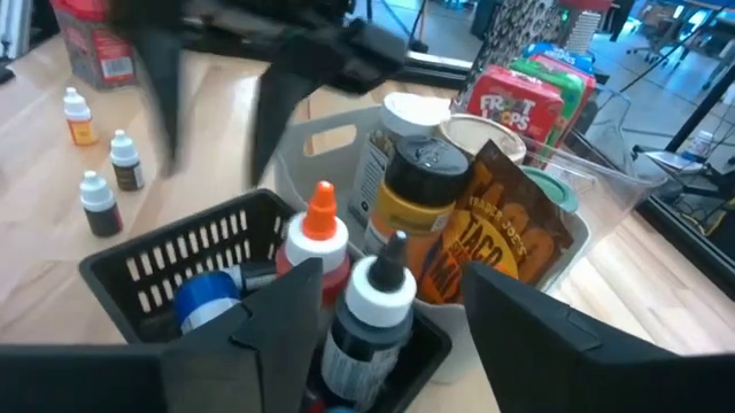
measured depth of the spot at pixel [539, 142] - 30.3cm.
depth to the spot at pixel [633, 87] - 402.5cm.
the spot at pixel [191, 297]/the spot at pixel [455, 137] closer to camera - The spot at pixel [191, 297].
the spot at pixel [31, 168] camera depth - 29.2cm.
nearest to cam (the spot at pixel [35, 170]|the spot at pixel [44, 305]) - The spot at pixel [44, 305].
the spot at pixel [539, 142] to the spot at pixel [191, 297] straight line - 27.7cm.
